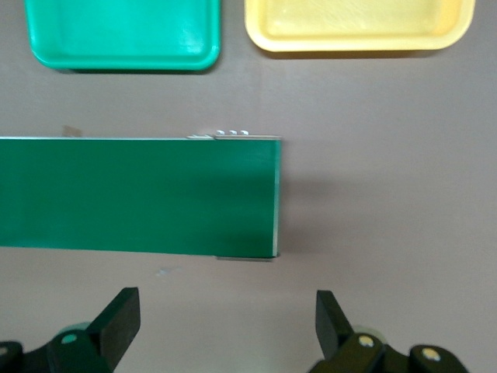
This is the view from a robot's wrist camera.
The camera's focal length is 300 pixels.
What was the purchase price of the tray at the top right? The price of the tray cannot be determined from the photo.
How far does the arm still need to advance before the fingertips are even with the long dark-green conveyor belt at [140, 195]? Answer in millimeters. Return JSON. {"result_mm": 223}
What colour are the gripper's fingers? The gripper's fingers are black.
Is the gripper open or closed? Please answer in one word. Open
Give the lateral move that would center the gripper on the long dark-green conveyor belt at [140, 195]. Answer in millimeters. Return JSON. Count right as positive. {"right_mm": -127}
